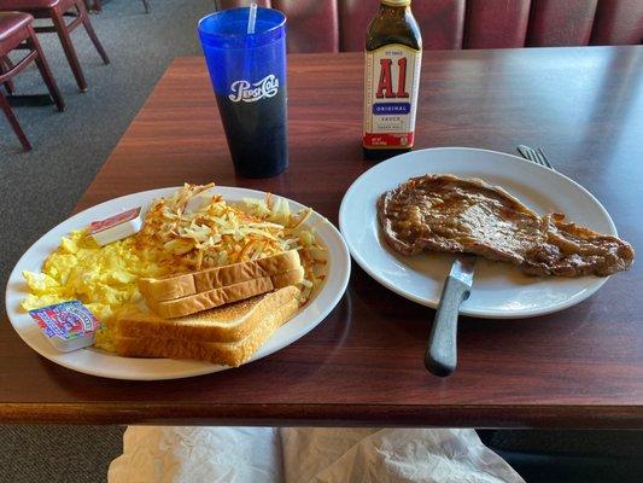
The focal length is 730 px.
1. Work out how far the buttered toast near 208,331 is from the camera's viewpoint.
Roughly 56.6 centimeters from the viewpoint.
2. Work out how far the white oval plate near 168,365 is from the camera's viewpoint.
Roughly 56.6 centimeters from the viewpoint.
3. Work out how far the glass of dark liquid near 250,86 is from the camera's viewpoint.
Roughly 72.5 centimeters from the viewpoint.
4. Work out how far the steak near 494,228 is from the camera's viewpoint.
Roughly 67.8 centimeters from the viewpoint.
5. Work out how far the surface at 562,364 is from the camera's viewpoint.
Roughly 58.0 centimeters from the viewpoint.
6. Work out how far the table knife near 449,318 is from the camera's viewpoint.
Roughly 58.0 centimeters from the viewpoint.
